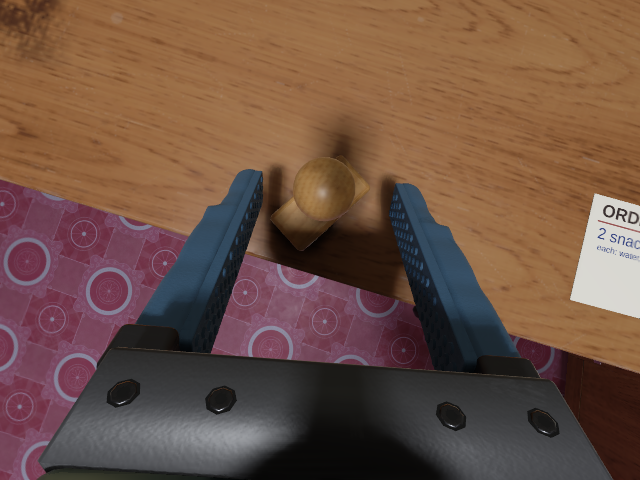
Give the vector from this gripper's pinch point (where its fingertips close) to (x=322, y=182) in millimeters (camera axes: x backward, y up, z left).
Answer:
(6, 4, 2)

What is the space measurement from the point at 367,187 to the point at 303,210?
0.066 meters

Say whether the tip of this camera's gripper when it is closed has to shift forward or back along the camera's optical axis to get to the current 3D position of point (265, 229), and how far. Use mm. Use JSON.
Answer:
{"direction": "forward", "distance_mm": 70}

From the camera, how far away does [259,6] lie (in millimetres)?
242

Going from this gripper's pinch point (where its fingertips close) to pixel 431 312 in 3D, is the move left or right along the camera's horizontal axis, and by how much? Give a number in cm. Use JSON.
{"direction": "right", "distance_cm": 2.9}

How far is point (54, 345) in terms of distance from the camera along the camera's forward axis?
100.1 centimetres

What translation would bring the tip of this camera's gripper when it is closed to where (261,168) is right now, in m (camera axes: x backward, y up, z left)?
(-0.071, 0.026, 0.043)

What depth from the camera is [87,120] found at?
0.771ft

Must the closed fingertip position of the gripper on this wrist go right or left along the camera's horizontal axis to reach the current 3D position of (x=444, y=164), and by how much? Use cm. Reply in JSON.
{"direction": "right", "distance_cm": 8.2}

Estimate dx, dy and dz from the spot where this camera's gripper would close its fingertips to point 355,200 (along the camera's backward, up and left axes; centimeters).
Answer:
(-5.6, 0.3, -1.9)

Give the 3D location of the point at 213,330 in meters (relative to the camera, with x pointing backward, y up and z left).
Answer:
(-0.096, -0.025, 0.029)

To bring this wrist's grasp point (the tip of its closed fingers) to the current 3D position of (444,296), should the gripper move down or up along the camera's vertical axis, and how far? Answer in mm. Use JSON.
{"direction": "down", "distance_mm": 38}

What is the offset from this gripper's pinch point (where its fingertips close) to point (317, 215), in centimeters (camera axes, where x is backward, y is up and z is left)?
(-0.3, -1.1, 0.5)

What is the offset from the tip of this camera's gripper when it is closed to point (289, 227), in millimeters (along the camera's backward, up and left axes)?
(-53, -15, 23)

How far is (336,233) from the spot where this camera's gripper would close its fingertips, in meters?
0.074

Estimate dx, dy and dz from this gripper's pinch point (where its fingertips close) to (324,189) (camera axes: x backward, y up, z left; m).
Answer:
(0.005, 0.001, 0.002)

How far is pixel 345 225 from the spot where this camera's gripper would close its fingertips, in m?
0.074

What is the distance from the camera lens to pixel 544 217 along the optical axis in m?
0.243

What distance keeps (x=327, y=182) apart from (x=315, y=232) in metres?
0.064

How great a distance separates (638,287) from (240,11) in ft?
1.096
